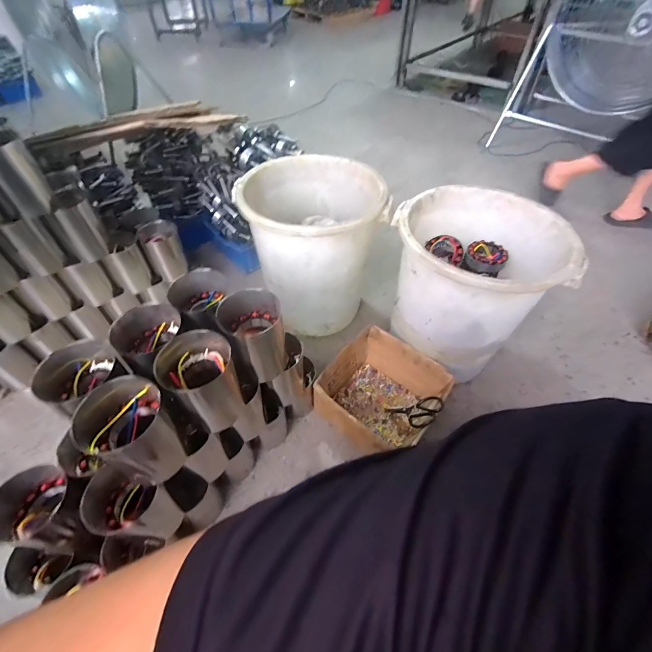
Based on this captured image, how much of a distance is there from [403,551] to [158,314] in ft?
2.102

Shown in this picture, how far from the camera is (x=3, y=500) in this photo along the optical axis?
0.561 metres

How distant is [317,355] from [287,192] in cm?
55.5

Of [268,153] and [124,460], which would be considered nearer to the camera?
[124,460]

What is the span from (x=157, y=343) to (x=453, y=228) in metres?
0.863

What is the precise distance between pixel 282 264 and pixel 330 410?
0.420m

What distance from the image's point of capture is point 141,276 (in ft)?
3.556

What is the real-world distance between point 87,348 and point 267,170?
0.747 meters

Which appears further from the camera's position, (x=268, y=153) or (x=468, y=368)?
(x=268, y=153)

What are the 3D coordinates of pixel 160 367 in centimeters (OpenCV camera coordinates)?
(-26.7, 6.7, 53.9)

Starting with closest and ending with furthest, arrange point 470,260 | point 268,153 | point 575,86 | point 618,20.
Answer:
point 470,260, point 268,153, point 618,20, point 575,86

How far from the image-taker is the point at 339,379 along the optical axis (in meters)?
0.971

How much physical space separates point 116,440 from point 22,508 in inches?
9.98

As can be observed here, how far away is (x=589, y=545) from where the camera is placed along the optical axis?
0.111 metres

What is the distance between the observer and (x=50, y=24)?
1440mm

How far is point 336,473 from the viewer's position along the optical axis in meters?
0.181

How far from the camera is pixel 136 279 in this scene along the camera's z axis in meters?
1.078

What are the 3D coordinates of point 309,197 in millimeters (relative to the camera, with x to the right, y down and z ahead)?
(-56, -438, 1136)

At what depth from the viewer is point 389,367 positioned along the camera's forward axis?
105.8 centimetres

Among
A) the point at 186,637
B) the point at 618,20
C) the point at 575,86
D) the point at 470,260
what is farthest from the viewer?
the point at 575,86

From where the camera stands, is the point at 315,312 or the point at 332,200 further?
the point at 332,200

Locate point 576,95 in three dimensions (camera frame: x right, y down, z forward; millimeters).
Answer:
(1549, -1423, 2064)

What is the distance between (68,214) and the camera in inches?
34.39
